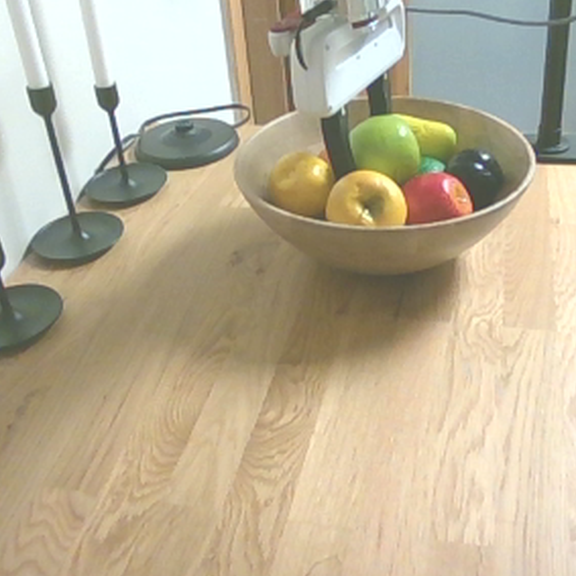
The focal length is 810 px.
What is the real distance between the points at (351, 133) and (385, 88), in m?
0.092
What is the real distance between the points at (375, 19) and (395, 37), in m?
0.083
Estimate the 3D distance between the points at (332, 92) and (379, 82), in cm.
12.8
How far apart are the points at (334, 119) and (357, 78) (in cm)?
4.6
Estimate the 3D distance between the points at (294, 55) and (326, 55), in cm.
3.0
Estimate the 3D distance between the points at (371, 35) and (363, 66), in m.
0.038
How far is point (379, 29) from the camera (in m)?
0.826
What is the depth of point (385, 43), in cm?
83.6
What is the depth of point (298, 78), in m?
0.735
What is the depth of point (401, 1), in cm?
84.5
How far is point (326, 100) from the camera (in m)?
0.735
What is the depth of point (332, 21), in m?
0.754
